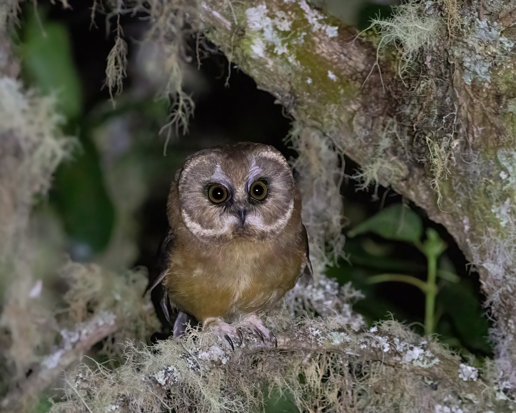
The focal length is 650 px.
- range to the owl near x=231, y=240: 52.1 centimeters
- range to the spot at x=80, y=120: 48.2 centimeters
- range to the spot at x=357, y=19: 49.0 centimeters
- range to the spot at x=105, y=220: 50.9 centimeters
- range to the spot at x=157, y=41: 47.8 centimeters
